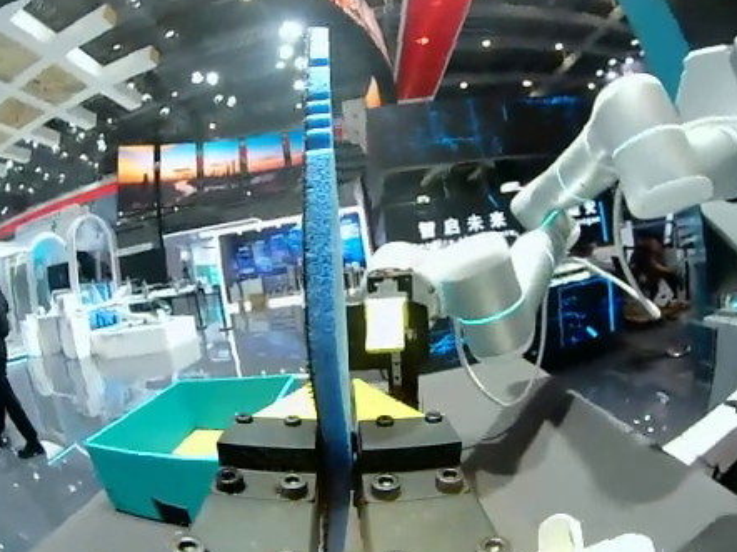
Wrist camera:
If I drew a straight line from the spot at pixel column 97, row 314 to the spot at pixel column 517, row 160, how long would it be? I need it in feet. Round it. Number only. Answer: 20
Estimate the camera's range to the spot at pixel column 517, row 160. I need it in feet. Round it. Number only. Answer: 9
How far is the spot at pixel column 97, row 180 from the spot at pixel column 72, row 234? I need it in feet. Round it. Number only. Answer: 4
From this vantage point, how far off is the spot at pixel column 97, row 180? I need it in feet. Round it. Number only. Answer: 16
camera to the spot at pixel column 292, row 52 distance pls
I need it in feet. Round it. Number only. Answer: 14
